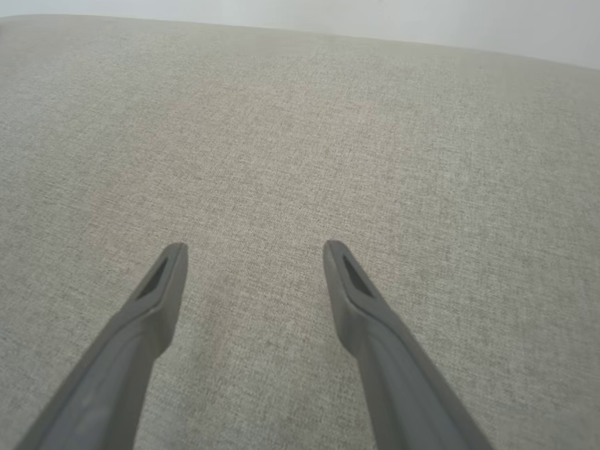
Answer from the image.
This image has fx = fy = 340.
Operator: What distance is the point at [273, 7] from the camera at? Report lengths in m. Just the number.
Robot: 0.502
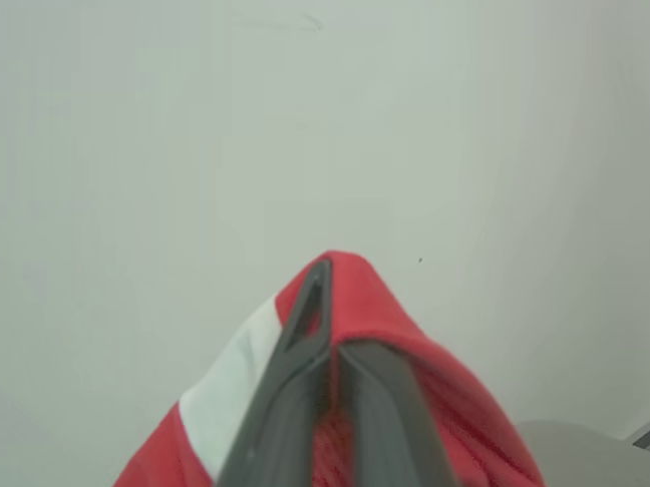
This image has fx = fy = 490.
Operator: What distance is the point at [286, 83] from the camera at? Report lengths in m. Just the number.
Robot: 0.544
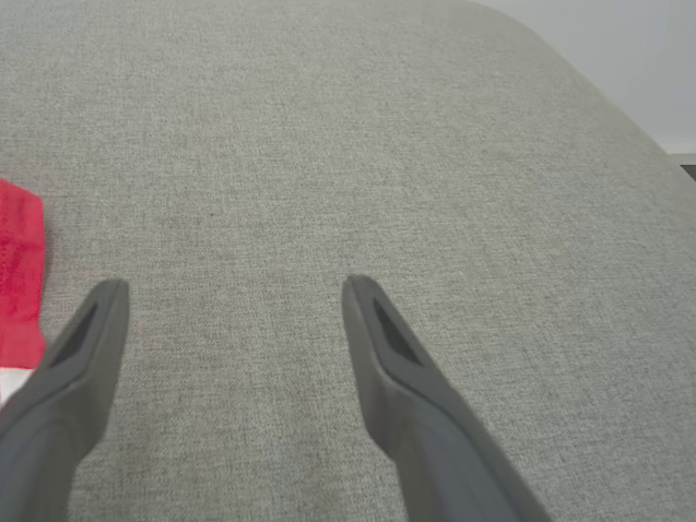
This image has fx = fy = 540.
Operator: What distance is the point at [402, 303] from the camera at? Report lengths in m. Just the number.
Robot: 0.207
